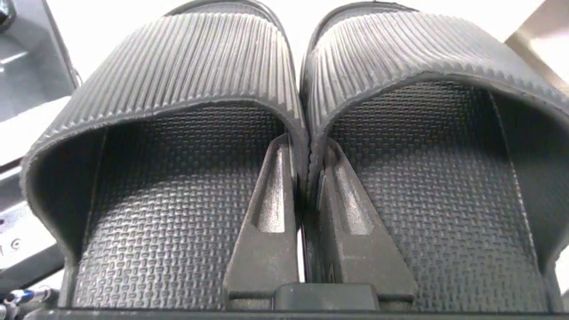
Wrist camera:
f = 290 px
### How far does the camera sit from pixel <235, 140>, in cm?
15.7

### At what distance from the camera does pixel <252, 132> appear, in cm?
15.4

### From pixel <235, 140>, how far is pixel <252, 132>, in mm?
11

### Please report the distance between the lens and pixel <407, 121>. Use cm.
16.9

